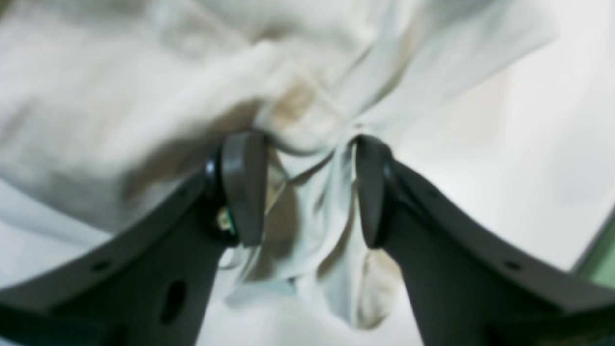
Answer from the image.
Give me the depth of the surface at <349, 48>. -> 104 mm.
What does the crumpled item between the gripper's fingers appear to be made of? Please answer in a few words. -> Soft fabric or cloth
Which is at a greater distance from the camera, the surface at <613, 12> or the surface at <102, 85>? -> The surface at <613, 12>.
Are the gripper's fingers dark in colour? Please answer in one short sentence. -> Yes, the gripper's fingers are dark in colour.
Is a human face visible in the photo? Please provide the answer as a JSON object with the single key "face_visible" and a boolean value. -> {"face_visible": false}
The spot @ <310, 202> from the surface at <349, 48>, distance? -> 65 mm.
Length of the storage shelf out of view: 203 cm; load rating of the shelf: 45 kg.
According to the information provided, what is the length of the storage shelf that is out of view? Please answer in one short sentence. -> The storage shelf is 203 cm long.
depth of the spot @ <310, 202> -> 119 mm.
